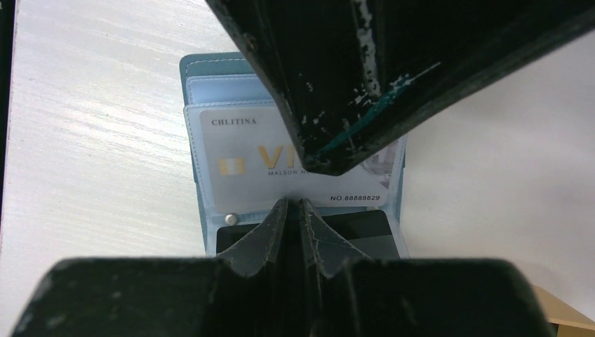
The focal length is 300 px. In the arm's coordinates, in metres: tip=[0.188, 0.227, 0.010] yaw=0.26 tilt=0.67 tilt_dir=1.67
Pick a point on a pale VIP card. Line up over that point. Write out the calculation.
Pale VIP card: pixel (257, 173)
Where the gripper would land: (292, 203)
Error right in the image ~ -0.017 m
Error up in the image ~ 0.017 m
Image right, in the arm's axes = (cos(yaw), sin(yaw)) = (cos(0.26), sin(0.26)) = (0.966, 0.257)
Image up, in the arm's axes = (-sin(yaw), cos(yaw)) = (-0.257, 0.966)
Move = error right * image right + error up * image up = -0.017 * (0.966, 0.257) + 0.017 * (-0.257, 0.966) = (-0.021, 0.012) m
New position = tip + move = (0.188, 0.227) + (-0.021, 0.012) = (0.167, 0.239) m
Length of the move = sqrt((-0.021)**2 + 0.012**2) = 0.024 m
Lined up to begin with (within 0.02 m)? 0.024 >= 0.02, so no
